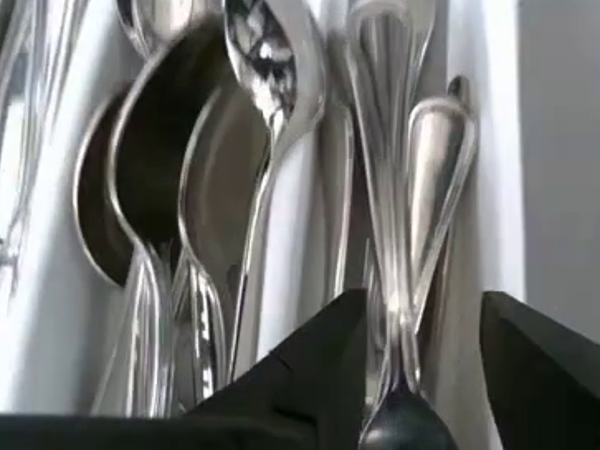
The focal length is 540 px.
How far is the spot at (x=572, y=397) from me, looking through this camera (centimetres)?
About 6.3 centimetres.

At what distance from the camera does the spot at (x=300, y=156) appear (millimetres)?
About 141 millimetres.

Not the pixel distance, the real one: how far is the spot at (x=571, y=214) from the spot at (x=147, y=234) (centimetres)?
About 12.7 centimetres.

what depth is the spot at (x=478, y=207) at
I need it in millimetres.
About 148 millimetres.

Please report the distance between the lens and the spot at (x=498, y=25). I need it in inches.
About 6.2 inches.

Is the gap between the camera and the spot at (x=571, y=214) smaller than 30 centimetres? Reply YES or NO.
YES.

